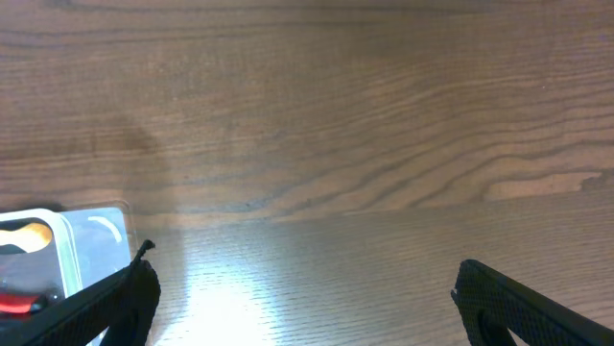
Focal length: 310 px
1. Between the surface at x=553, y=87 and the surface at x=560, y=320, which is nearer the lens?
The surface at x=560, y=320.
2. What depth does the camera see the surface at x=451, y=300 at?
0.319 m.
3. How far away from the viewer does the surface at x=504, y=154 sit?
0.318 m.
4. In terms of distance to the camera, which is greater: the surface at x=496, y=229 or the surface at x=89, y=292?
The surface at x=496, y=229.
5. Say whether the surface at x=187, y=284 is located less than 0.64 m from the camera that shot this.
Yes.
6. need distance the surface at x=451, y=300 to the surface at x=187, y=284
0.273 m.
